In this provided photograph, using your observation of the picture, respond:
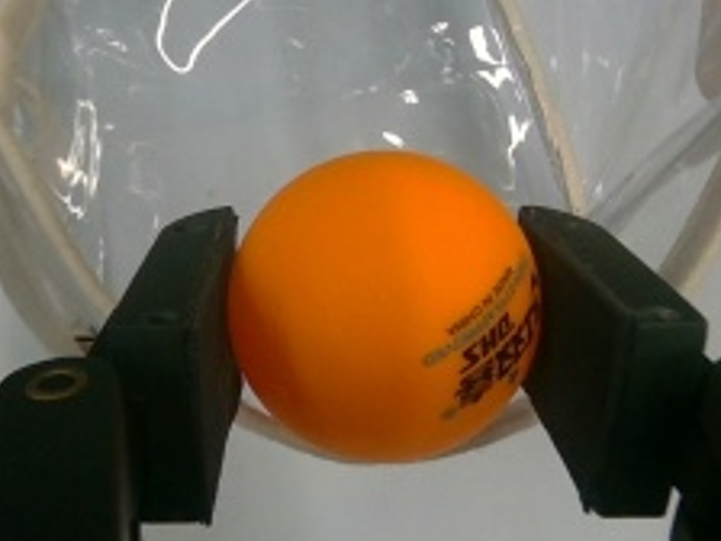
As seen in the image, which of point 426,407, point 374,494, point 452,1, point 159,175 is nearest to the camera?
point 426,407

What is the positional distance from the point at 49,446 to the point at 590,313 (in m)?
0.061

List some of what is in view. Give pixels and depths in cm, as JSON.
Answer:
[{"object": "orange ball", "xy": [378, 307], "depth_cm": 8.6}]

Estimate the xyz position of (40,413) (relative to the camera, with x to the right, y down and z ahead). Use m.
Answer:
(-0.032, 0.014, 0.067)

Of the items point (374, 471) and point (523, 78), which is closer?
point (374, 471)

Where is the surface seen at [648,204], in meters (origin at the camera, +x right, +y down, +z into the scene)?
(0.137, -0.031, 0.340)

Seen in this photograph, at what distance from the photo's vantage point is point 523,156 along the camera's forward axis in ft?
1.119

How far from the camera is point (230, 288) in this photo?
0.097 m

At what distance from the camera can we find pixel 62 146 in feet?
1.090

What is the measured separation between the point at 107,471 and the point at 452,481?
267 mm

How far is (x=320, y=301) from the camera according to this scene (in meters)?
0.088

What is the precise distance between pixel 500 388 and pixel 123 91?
298mm

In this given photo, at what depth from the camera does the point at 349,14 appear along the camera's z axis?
0.353 m

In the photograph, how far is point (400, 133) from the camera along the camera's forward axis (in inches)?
13.41

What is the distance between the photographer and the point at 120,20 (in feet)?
1.135

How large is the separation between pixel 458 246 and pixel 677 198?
0.289m

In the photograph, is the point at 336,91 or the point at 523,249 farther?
the point at 336,91

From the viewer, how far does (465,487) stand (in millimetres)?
308
